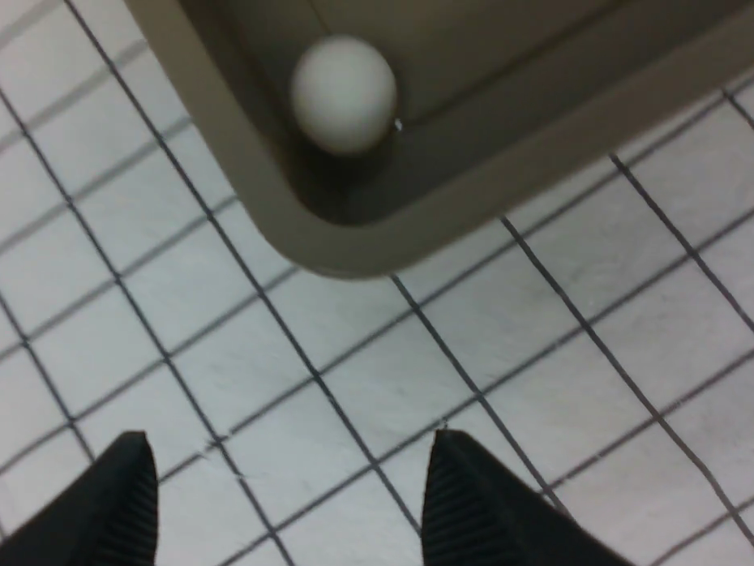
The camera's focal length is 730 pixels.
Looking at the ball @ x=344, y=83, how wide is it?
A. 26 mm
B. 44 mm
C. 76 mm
B
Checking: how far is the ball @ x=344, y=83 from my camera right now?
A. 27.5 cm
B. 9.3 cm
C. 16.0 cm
A
